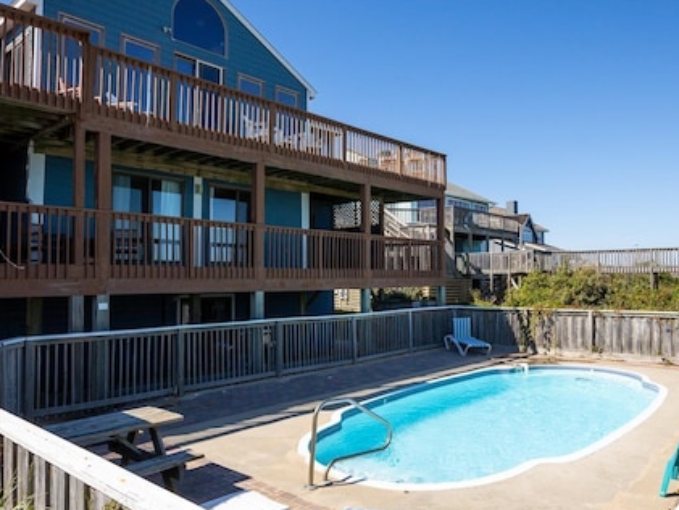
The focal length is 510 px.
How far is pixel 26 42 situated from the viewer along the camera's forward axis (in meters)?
10.2

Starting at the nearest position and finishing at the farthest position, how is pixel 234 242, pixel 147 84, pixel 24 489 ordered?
pixel 24 489 < pixel 147 84 < pixel 234 242

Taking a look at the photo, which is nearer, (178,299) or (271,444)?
(271,444)

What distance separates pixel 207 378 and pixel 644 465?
306 inches

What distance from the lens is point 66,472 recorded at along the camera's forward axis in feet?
8.60

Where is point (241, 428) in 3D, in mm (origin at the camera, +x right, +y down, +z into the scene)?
(-1525, 2716, 8054)

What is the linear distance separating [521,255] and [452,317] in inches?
430

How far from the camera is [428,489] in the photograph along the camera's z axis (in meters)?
5.84

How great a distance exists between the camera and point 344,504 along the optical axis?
17.9ft

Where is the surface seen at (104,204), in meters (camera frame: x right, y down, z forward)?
(-4.47, -0.96, 10.08)

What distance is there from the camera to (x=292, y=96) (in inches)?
690

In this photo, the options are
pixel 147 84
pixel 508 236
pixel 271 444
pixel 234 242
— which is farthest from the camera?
pixel 508 236

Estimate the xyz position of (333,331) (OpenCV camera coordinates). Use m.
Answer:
(-0.15, 1.97, 13.10)

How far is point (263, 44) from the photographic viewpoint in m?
16.5

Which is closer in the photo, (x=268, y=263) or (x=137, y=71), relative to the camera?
(x=137, y=71)

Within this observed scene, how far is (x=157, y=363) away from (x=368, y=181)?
8.11 meters

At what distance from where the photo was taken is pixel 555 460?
677 cm

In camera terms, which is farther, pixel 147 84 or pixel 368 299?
pixel 368 299

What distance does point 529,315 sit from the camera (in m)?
16.3

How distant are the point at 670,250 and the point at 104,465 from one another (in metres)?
26.2

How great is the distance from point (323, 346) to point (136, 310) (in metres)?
4.91

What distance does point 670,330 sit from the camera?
46.3 feet

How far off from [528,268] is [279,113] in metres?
17.0
